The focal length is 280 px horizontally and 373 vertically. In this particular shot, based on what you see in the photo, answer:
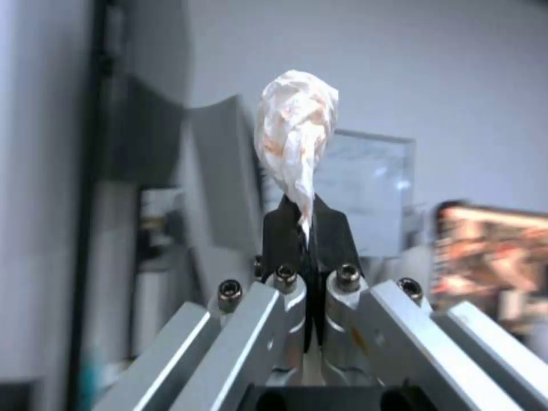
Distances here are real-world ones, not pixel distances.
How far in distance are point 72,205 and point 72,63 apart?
0.26 m

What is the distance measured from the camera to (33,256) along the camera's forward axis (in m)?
0.59

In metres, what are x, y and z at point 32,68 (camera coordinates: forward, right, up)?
(0.551, -0.485, 0.204)

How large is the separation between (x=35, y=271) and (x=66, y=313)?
0.16 metres

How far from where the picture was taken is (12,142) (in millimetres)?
553

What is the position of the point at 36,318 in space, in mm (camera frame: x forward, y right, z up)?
(613, -532, -189)

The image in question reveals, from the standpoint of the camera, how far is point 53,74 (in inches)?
23.44

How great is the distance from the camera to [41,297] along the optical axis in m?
0.63

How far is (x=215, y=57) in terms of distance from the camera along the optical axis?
1.90 meters

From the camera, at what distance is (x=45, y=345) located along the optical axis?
0.66 m

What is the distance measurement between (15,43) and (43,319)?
44.4 cm

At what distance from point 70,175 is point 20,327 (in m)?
0.27

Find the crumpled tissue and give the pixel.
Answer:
(297, 128)

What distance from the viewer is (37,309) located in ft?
2.02

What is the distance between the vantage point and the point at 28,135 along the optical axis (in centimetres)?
55.7
